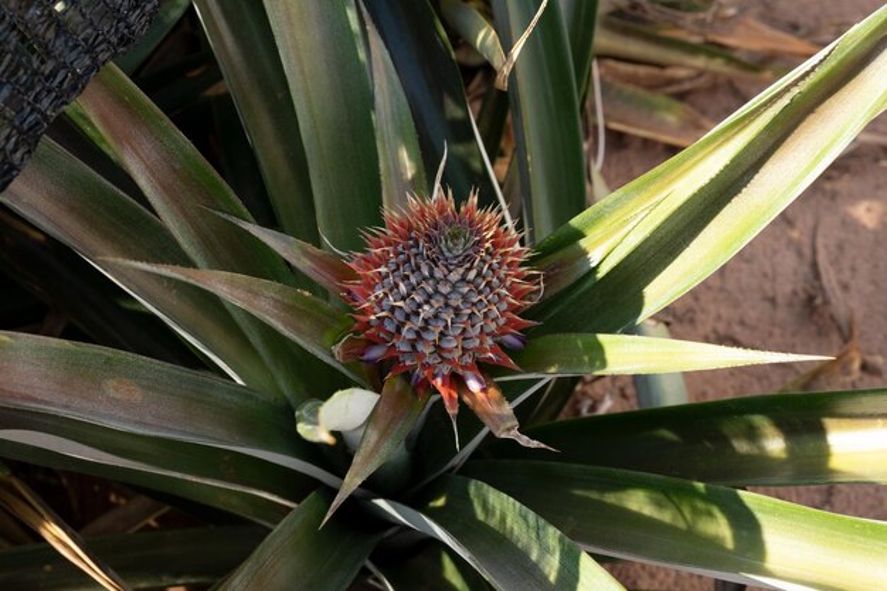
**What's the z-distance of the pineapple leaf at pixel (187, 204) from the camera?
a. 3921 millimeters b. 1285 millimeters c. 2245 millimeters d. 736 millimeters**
d

